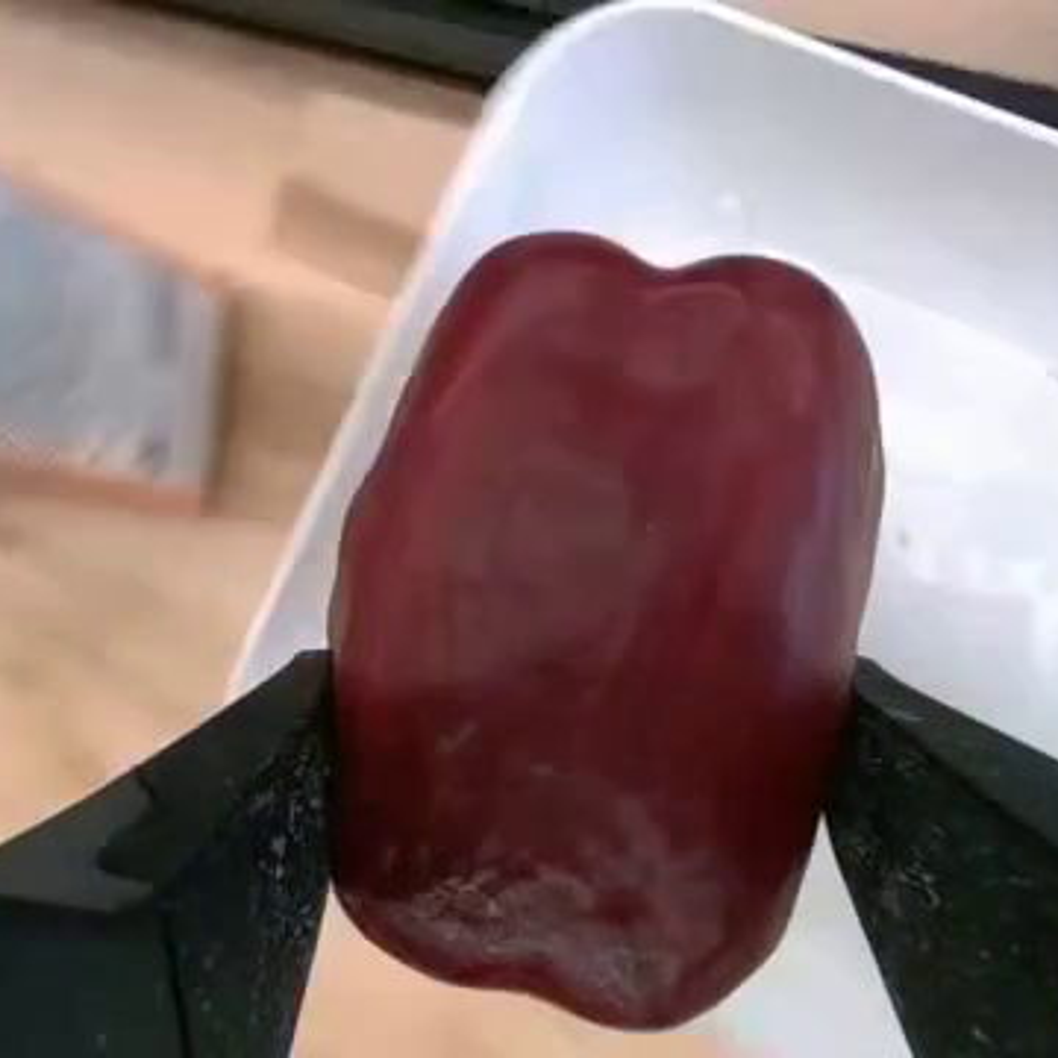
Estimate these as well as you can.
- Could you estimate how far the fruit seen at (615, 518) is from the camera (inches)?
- 3.4 inches.
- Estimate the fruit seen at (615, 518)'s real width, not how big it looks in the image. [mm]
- 50 millimetres.
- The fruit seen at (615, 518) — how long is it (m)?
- 0.072 metres.
